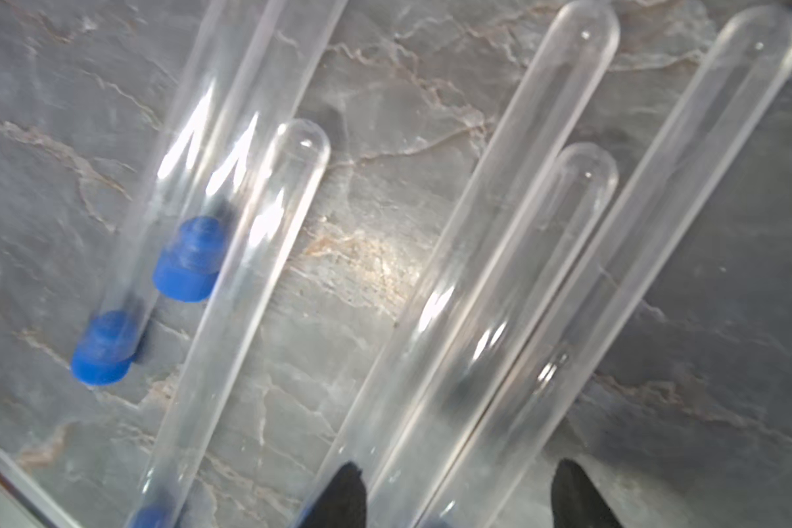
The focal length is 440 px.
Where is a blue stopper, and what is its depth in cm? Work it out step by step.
Location: (187, 266)
Edge pixels: (165, 248), (220, 267)
Apparent span = √((220 − 165)² + (267 − 248)²) = 58 px
Real span ≈ 1.5 cm
Distance = focal length × real span / apparent span = 440 × 1.5 / 58 = 11.4 cm
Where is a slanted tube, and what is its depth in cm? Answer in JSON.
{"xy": [748, 64], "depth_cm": 8.6}
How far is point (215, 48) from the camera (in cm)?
11.9
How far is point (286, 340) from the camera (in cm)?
12.9
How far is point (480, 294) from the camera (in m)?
0.109
